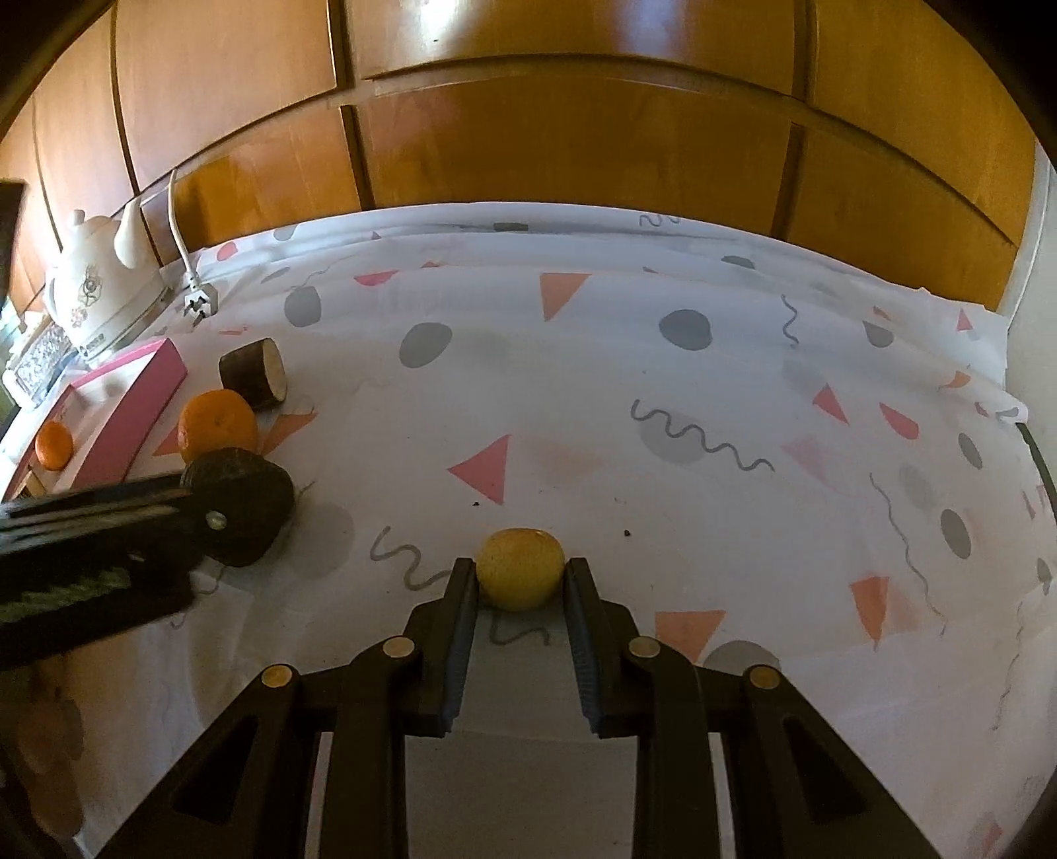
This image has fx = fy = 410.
To touch the small yellow fruit seen at 520,577 and then the dark fruit seen at 242,506, should the gripper travel to the right or left? Left.
Suppose the small yellow fruit seen at 520,577 is pushed on its right side, camera view. Does it slide toward the dark fruit seen at 242,506? Yes.
